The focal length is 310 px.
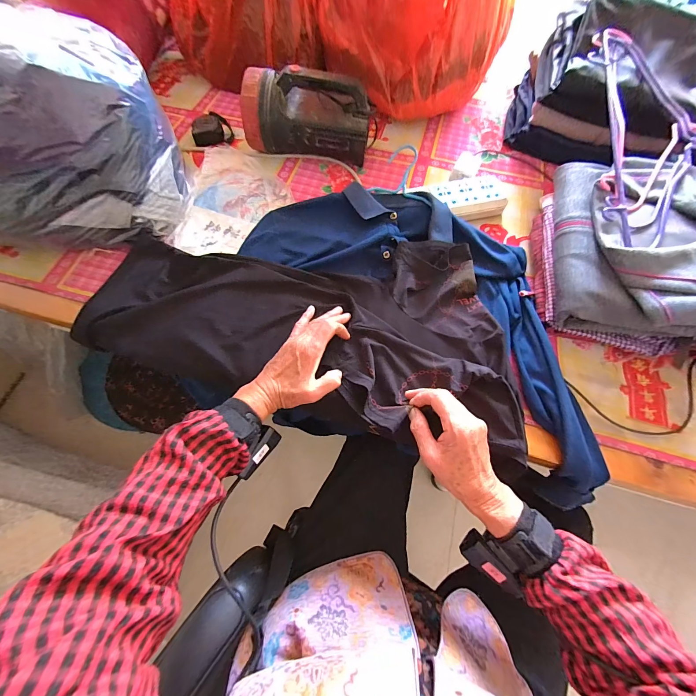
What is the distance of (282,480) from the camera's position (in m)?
0.999

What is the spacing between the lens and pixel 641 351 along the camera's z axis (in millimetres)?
454

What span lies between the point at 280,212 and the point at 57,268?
37.7 cm

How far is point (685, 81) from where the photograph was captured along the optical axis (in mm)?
556

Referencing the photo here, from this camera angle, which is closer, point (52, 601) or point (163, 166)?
point (52, 601)

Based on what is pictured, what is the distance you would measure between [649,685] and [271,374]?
0.455 meters

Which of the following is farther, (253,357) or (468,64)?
(468,64)

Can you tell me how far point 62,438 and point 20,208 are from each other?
0.941m

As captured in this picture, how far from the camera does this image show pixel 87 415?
105.9 centimetres

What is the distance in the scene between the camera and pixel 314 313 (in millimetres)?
479

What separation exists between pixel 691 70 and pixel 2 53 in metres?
1.035

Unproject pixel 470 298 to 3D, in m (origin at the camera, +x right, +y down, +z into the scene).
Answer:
(0.199, -0.081, 0.510)

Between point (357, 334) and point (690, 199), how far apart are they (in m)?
0.506

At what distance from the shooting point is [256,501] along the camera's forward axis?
0.920 meters

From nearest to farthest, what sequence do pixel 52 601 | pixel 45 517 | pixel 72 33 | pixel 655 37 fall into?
pixel 52 601 < pixel 72 33 < pixel 655 37 < pixel 45 517

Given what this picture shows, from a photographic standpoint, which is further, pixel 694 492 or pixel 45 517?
pixel 45 517

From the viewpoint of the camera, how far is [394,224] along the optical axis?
0.544 metres

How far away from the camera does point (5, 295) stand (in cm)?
49.4

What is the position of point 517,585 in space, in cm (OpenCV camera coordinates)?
(18.8, 26.3, 34.7)

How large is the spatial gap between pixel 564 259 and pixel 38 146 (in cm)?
71.4

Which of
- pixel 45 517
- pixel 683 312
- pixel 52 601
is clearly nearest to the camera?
pixel 52 601

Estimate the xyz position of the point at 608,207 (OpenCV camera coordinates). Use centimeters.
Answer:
(36.7, -19.8, 44.2)

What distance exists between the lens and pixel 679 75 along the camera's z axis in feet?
1.805
